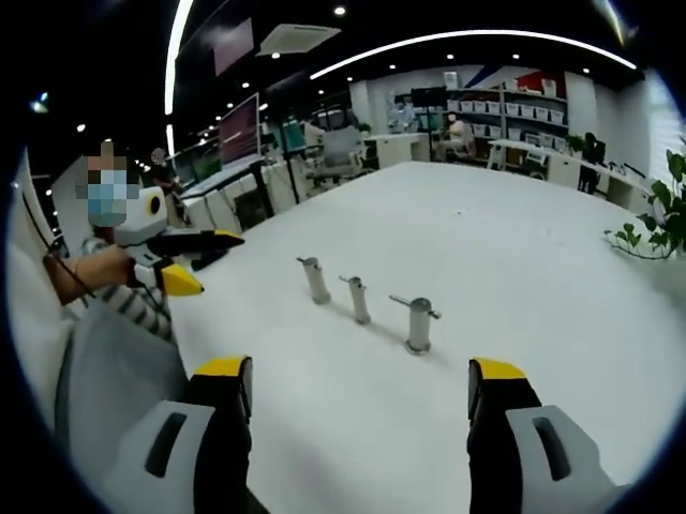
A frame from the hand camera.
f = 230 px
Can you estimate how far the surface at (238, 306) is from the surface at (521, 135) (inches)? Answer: 216.4 inches
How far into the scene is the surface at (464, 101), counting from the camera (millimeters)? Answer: 3795 millimeters
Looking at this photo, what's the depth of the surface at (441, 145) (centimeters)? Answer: 387.3 centimeters
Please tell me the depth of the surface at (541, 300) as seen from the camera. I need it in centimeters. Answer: 22.9 centimeters
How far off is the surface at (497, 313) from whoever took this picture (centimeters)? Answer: 23.5 centimeters
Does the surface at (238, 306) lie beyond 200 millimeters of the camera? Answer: yes
